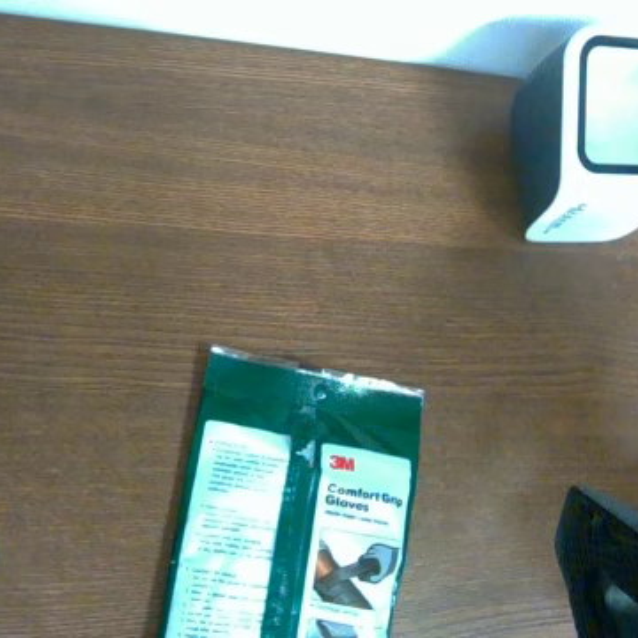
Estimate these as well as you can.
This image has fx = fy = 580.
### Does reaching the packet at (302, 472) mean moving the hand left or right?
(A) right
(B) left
(A)

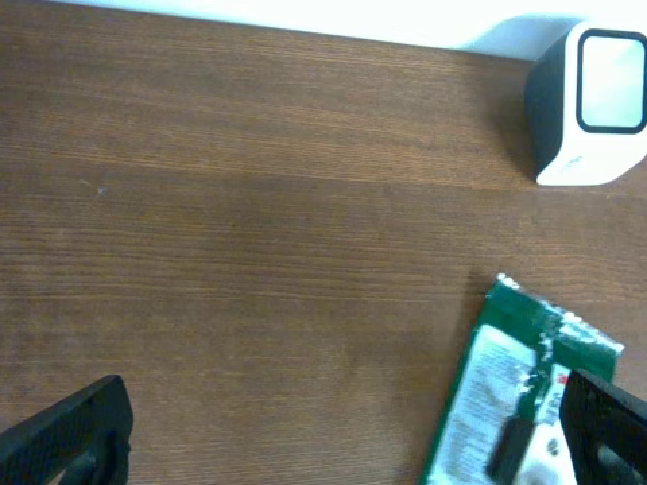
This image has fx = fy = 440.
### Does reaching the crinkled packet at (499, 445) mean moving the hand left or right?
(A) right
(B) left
(A)

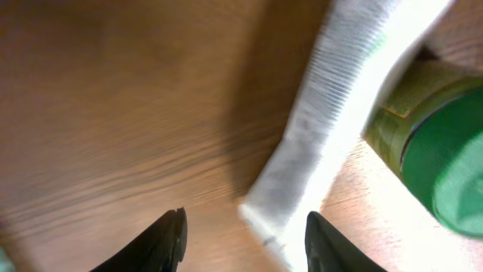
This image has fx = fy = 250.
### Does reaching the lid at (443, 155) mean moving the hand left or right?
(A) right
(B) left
(A)

